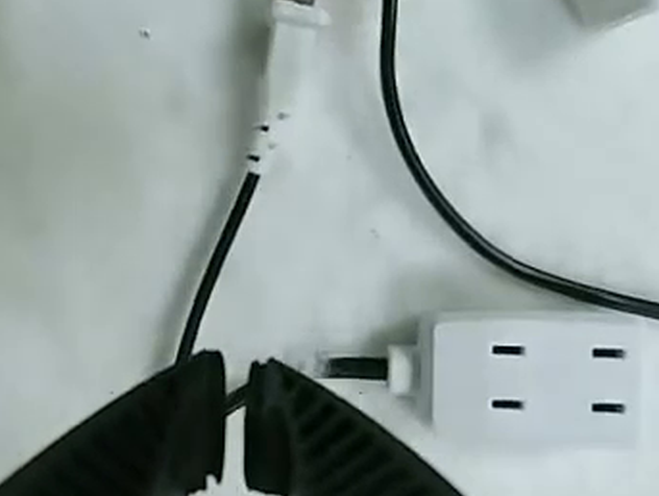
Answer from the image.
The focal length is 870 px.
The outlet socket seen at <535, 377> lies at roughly one hundred ninety-five millimetres from the camera.
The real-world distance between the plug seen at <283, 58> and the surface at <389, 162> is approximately thirty-eight millimetres.
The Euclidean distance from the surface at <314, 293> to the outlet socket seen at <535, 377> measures fifty-three millimetres.
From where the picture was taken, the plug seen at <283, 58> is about one hundred ninety-three millimetres away.
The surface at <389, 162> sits two hundred thirteen millimetres from the camera.
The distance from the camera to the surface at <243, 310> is two hundred seven millimetres.
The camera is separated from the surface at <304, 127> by two hundred ten millimetres.
